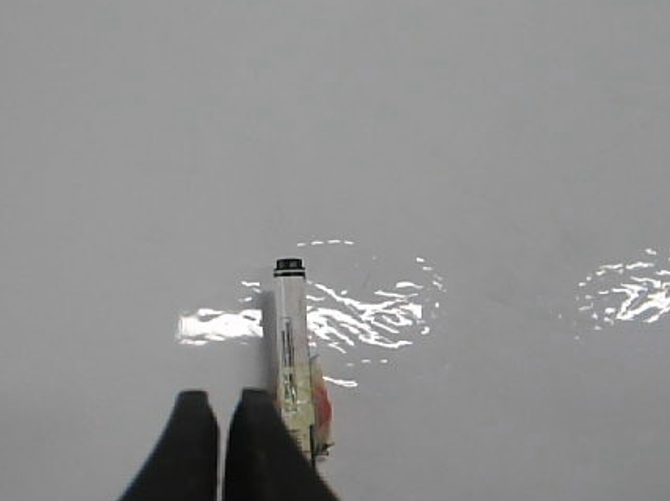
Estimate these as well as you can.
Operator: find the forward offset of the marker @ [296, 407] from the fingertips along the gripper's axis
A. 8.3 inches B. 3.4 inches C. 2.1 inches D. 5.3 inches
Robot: A
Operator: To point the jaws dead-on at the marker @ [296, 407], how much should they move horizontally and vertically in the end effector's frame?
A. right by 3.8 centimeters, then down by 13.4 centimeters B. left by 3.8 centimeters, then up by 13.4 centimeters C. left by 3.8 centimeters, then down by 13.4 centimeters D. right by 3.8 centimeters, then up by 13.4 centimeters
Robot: A
